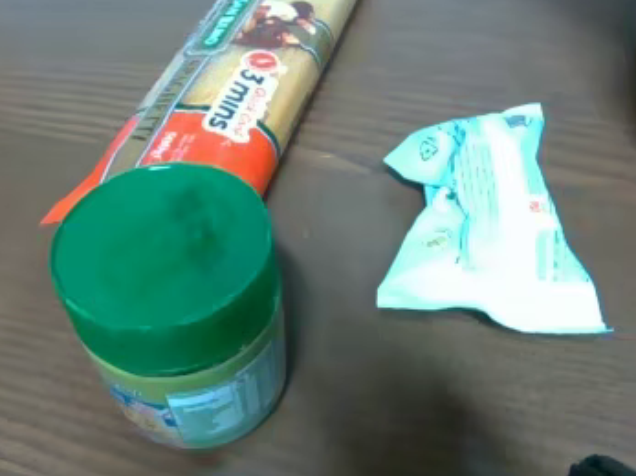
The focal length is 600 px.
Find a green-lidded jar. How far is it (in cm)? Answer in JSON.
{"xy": [164, 248], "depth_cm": 17.1}
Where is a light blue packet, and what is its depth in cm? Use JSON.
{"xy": [484, 259], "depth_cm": 22.2}
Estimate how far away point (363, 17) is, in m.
0.405
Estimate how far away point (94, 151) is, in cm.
33.0
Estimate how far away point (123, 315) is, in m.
0.156
